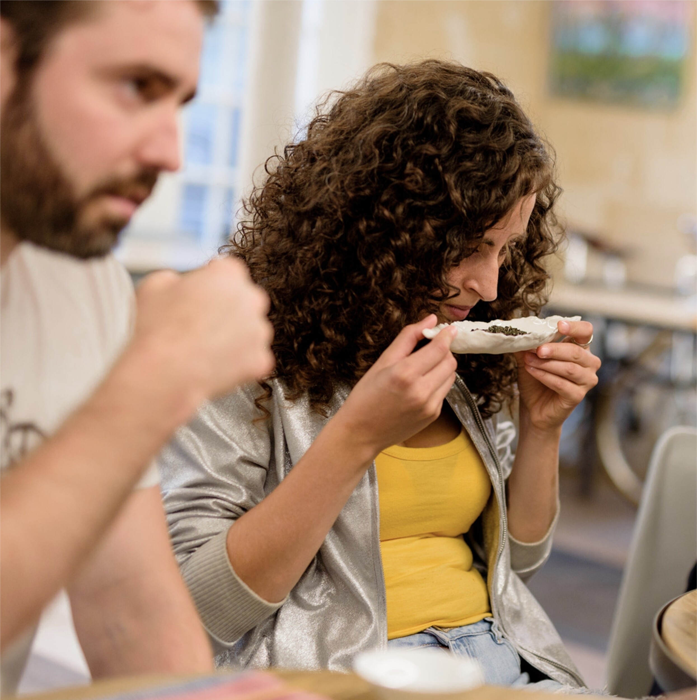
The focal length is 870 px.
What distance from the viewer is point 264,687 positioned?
705 mm

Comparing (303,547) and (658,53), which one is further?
(658,53)

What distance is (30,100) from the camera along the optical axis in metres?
0.70

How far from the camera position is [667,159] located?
5668 mm

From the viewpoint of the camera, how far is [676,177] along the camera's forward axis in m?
5.62

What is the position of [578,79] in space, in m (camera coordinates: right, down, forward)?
(1.55, -1.82, 5.83)

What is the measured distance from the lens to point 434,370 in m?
1.10

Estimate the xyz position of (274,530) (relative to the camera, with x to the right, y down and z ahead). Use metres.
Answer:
(-0.10, 0.23, 1.11)

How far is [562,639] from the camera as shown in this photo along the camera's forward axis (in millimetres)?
2820

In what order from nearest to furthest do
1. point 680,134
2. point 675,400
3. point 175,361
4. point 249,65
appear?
point 175,361 < point 249,65 < point 675,400 < point 680,134

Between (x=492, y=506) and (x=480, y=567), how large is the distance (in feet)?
0.34

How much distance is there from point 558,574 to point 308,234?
251 cm

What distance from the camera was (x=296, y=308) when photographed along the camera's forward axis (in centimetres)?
129

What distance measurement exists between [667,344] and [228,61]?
280 cm

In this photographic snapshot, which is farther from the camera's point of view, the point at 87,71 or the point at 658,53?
the point at 658,53

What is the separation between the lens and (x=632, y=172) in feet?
18.8

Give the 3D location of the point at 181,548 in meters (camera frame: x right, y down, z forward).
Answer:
(-0.23, 0.27, 1.19)

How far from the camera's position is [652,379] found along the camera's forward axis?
450cm

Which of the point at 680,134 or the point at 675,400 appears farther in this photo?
the point at 680,134

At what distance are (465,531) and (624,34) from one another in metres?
5.28

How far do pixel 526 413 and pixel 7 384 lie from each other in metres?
0.88

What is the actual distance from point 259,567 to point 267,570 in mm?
12

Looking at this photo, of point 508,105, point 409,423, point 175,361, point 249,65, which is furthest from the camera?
point 249,65
